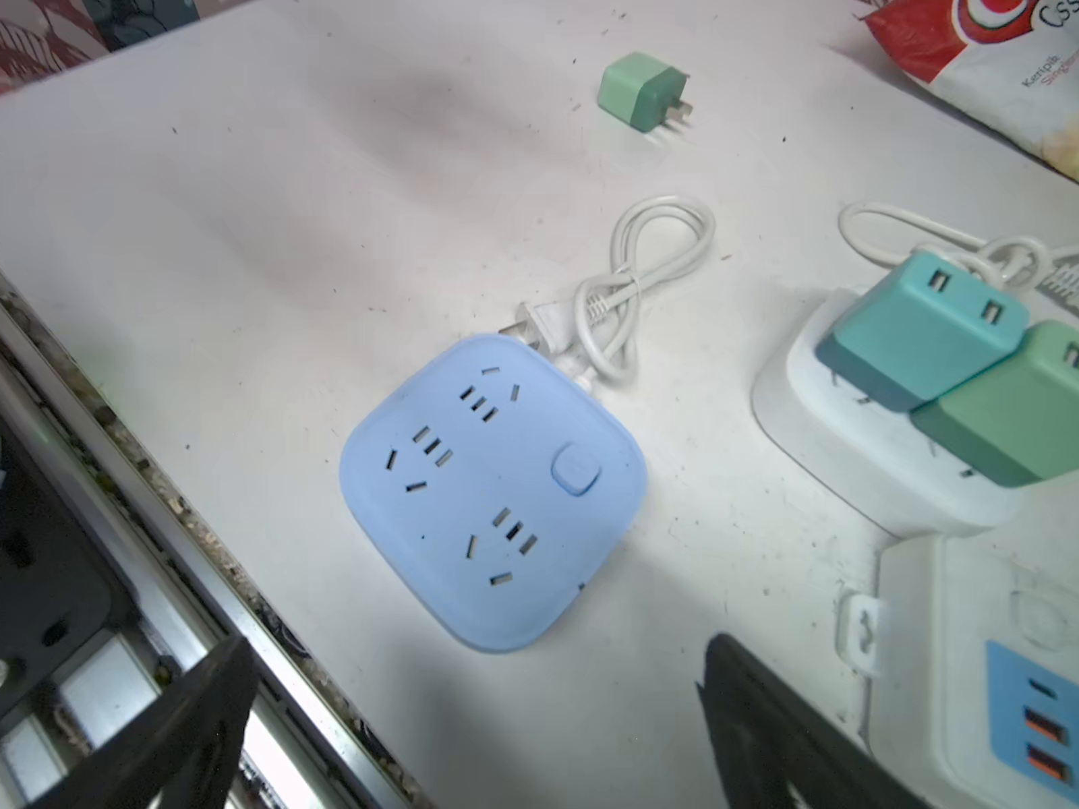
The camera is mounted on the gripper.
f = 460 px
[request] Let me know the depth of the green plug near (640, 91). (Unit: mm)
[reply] 312 millimetres.
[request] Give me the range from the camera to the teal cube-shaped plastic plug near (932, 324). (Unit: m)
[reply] 0.160 metres.
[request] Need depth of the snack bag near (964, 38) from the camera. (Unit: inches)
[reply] 13.2 inches.
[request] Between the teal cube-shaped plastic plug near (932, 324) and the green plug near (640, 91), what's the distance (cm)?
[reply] 23.5 centimetres.
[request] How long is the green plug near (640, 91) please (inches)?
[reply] 2.6 inches.
